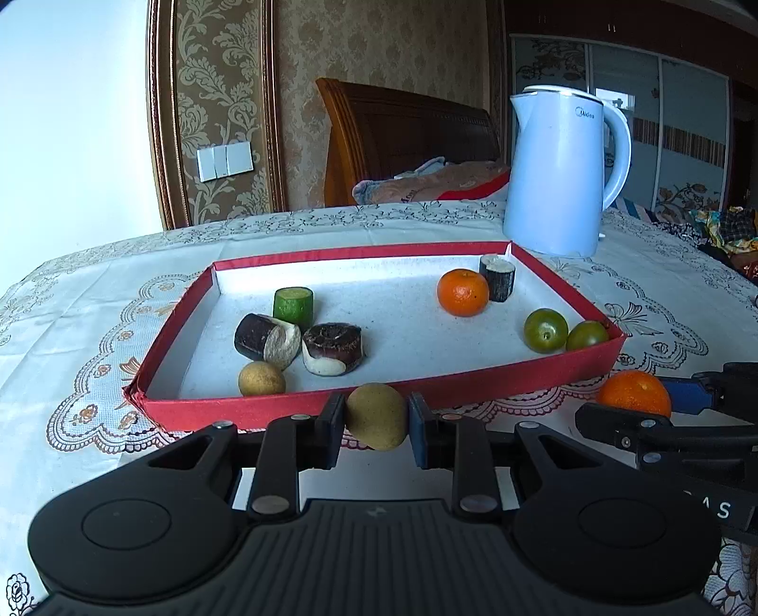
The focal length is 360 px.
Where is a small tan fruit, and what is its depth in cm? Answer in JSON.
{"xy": [377, 416], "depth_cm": 13.5}
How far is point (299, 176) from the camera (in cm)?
116.0
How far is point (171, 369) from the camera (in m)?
0.215
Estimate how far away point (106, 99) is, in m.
0.545
